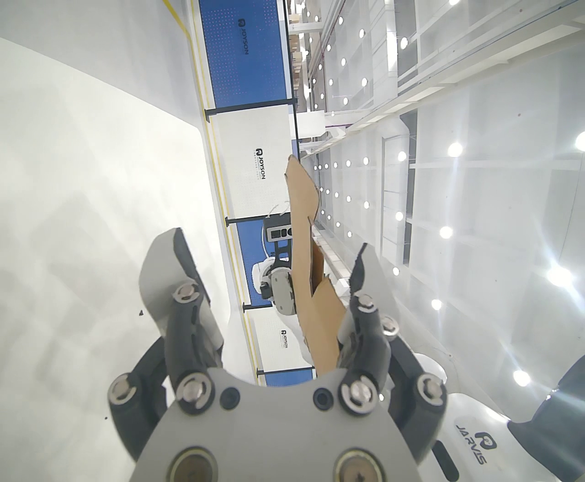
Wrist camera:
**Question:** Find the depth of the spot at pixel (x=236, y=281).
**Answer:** About 3.37 metres

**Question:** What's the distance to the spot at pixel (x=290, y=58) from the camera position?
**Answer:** About 2.59 metres

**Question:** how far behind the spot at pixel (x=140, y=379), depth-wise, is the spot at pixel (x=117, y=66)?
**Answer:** About 1.05 metres

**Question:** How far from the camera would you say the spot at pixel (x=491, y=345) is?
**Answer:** About 3.63 metres

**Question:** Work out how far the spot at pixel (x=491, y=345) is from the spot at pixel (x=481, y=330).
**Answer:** About 0.28 metres

